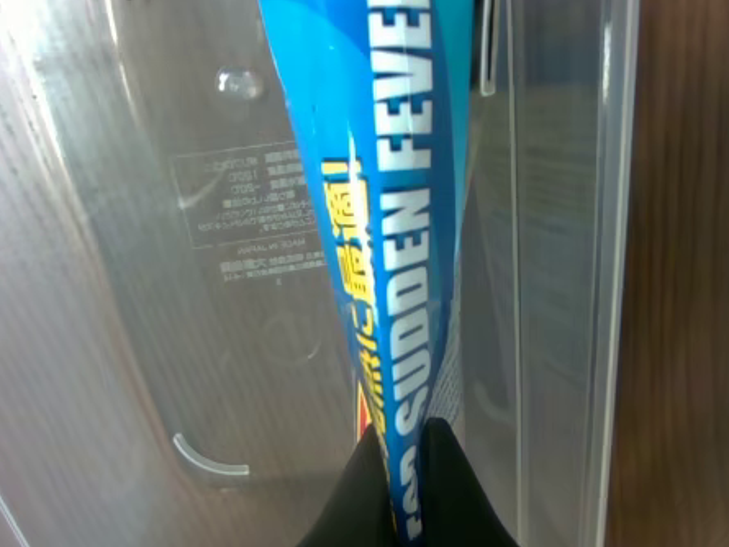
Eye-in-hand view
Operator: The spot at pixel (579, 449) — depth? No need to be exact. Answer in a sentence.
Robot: The spot at pixel (579, 449) is at a depth of 226mm.
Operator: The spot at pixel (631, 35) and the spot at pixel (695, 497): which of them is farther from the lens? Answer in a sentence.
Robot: Between the spot at pixel (631, 35) and the spot at pixel (695, 497), the object deeper in the scene is the spot at pixel (695, 497).
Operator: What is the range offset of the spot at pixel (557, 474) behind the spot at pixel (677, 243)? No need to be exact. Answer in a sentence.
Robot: In this image, the spot at pixel (557, 474) is behind the spot at pixel (677, 243) by roughly 42mm.
